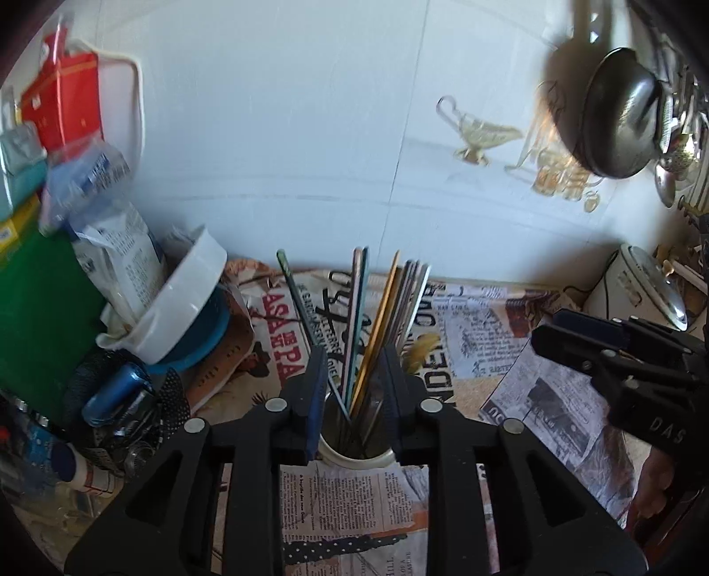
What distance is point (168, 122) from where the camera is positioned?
0.765ft

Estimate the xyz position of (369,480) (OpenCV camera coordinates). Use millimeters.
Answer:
(17, 223, 254)

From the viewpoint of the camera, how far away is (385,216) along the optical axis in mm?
363

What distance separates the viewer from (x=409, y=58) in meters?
0.215

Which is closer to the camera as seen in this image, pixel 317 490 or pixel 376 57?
pixel 376 57

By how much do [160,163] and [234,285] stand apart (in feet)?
0.666

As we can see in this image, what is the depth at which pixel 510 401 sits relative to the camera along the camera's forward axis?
339 millimetres

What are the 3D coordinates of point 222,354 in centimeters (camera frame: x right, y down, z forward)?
(-17.4, 9.1, 31.9)

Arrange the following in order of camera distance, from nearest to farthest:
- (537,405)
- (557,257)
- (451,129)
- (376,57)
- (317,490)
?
(376,57)
(317,490)
(451,129)
(537,405)
(557,257)

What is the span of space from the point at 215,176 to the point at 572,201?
55.5cm

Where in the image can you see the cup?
[357,457]

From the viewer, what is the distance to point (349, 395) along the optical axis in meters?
0.246

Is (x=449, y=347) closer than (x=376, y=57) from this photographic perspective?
No

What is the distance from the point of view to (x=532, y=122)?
25.7 cm

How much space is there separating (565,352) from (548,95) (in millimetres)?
345

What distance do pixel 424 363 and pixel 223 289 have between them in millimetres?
294

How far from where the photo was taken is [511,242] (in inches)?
15.81

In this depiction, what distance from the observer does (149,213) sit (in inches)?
12.51
